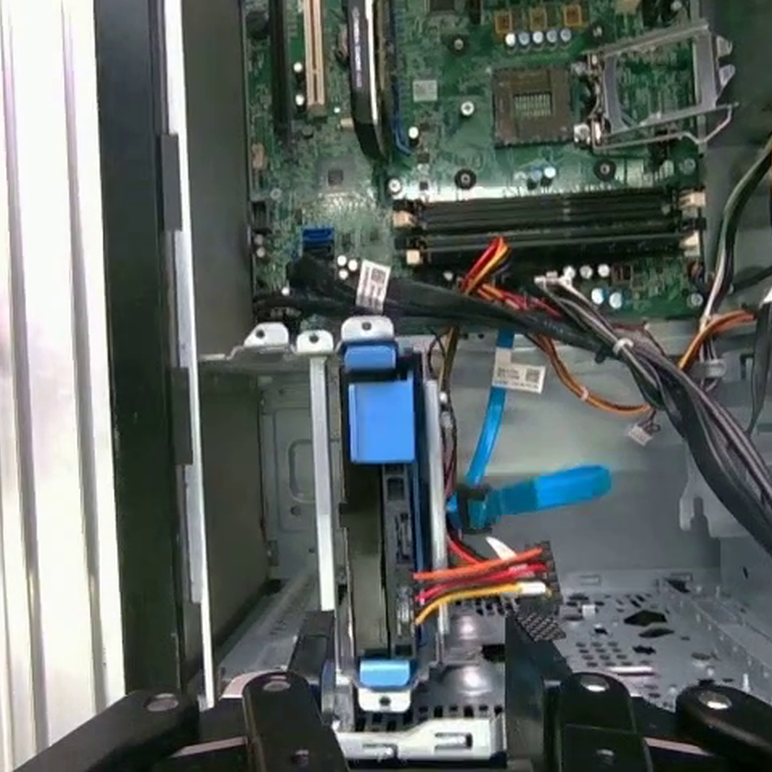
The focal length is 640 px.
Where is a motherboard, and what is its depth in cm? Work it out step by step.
Location: (515, 95)
Edge pixels: (250, 159), (700, 159)
Span in the image = 700 - 250 = 450 px
True span ≈ 24.4 cm
Depth = focal length × true span / span in the image = 640 × 24.4 / 450 = 34.7 cm
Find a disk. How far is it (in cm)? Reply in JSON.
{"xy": [390, 420], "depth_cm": 21.1}
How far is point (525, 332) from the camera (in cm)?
28.9
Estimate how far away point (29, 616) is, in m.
0.390
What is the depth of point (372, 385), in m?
0.212
